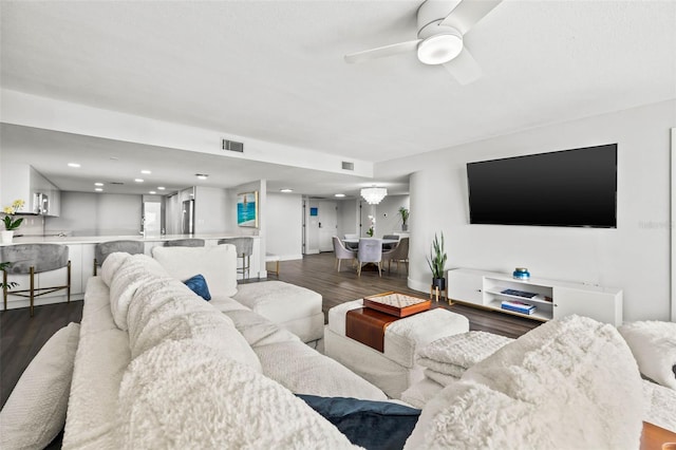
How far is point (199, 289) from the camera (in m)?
2.396
